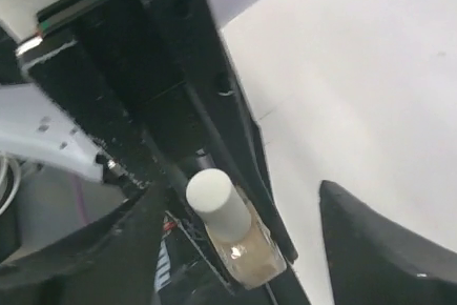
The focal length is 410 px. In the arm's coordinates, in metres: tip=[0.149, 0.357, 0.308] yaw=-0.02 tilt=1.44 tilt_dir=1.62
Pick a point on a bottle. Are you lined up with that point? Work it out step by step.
Bottle: pixel (248, 250)
Spot straight below the gripper: (254, 200)
Gap right in the image ≈ -0.001 m
Gap up in the image ≈ -0.020 m
Image right, in the arm's axes = (cos(yaw), sin(yaw)) = (cos(-0.02), sin(-0.02)) = (1.000, -0.020)
Image up, in the arm's axes = (-sin(yaw), cos(yaw)) = (0.020, 1.000)
Move = gap right * image right + gap up * image up = -0.001 * (1.000, -0.020) + (-0.020) * (0.020, 1.000) = (-0.001, -0.020) m
Target = tip + move = (0.149, 0.357) + (-0.001, -0.020) = (0.148, 0.337) m
Distance to move = sqrt((-0.001)^2 + (-0.020)^2) = 0.02002 m
Lined up (within 0.02 m)? 0.02002 >= 0.02, so no
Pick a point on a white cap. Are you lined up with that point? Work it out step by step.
White cap: pixel (213, 196)
Spot straight below the gripper: (254, 200)
Gap right in the image ≈ 0.001 m
Gap up in the image ≈ -0.010 m
Image right, in the arm's axes = (cos(yaw), sin(yaw)) = (cos(-0.02), sin(-0.02)) = (1.000, -0.020)
Image up, in the arm's axes = (-sin(yaw), cos(yaw)) = (0.020, 1.000)
Move = gap right * image right + gap up * image up = 0.001 * (1.000, -0.020) + (-0.010) * (0.020, 1.000) = (0.001, -0.010) m
Target = tip + move = (0.149, 0.357) + (0.001, -0.010) = (0.150, 0.347) m
Distance to move = sqrt(0.001^2 + (-0.010)^2) = 0.010 m
Lined up (within 0.02 m)? 0.010 < 0.02, so yes
